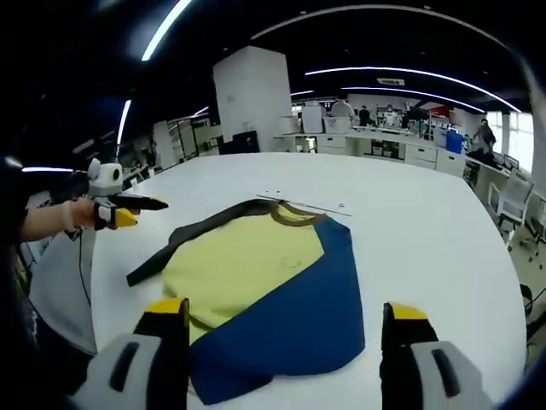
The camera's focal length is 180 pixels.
The distance from the white pillar at x=252, y=102 to the dark grey sleeve at x=180, y=236 is 267.5 centimetres.
The range from the camera to the white table at x=426, y=222 is 31.0 centimetres.
Looking through the camera, the surface at x=270, y=186 is about 58.7 centimetres away.
